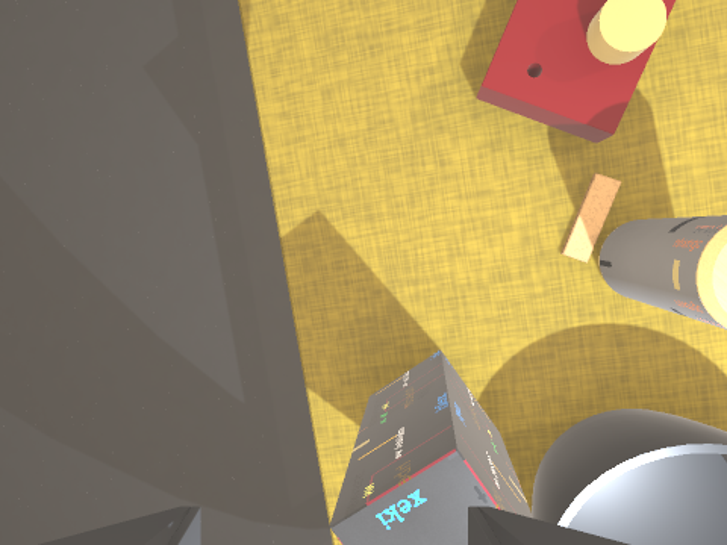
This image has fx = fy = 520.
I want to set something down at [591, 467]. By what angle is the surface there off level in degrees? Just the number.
86
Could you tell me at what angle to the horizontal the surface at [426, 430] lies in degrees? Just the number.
90
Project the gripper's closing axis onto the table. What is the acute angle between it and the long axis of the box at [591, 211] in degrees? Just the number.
70
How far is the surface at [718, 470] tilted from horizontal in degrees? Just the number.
1
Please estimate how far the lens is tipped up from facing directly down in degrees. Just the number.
8
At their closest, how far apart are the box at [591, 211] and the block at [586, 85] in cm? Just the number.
2.0
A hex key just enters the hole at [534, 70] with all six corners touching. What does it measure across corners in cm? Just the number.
0.9
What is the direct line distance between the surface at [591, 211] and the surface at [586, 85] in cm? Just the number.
8.0
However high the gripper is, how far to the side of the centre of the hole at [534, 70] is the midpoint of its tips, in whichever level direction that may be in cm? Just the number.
19.4
